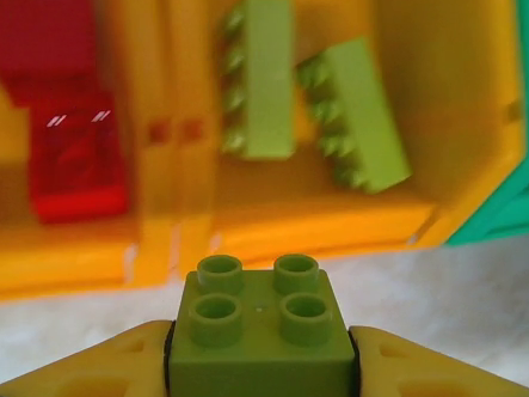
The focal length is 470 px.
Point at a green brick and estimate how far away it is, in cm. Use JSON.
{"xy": [263, 358], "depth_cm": 7.8}
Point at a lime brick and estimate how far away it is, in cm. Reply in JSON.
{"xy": [258, 67], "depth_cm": 18.2}
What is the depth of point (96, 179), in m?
0.170
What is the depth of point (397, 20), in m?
0.212
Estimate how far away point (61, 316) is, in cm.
19.9
